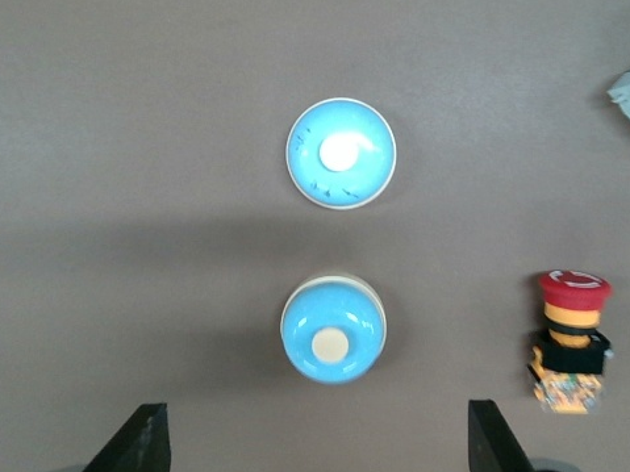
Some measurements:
Question: Work out how far the blue bell seen at (332, 330) is from the camera's viewpoint.
Answer: ~27.9 cm

Question: I want to know how far the point at (50, 78) is from the camera.
Answer: ~31.0 cm

Question: What's the camera's distance to the point at (54, 426)?
Answer: ~34.2 cm

Question: Work out how far the point at (580, 421) is from the camera's viewpoint.
Answer: ~30.9 cm

Question: How far off is the point at (608, 186) from whoever took this picture?
Answer: ~28.8 cm

Question: Estimate the distance between the camera and the point at (554, 243).
Answer: ~29.6 cm

Question: How much distance separates the camera from the point at (7, 195)?
Answer: ~32.2 cm

Question: Given 14 cm, is the point at (351, 124) nearer the camera than that?
Answer: No

